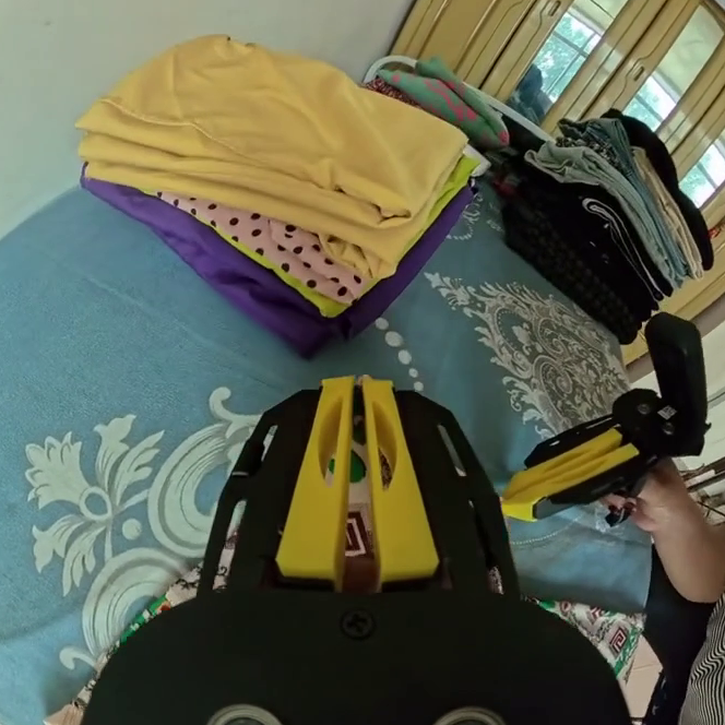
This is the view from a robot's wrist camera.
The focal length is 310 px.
Is the point at (596, 299) or the point at (454, 313) the nearer one? The point at (454, 313)
What's the depth to the point at (169, 221)? 8.9 inches
Tell me: the point at (221, 138) or the point at (346, 649), which is nearer the camera? The point at (346, 649)
depth from camera for the point at (228, 429) 7.9 inches
Depth reading at the point at (147, 342)? 8.1 inches
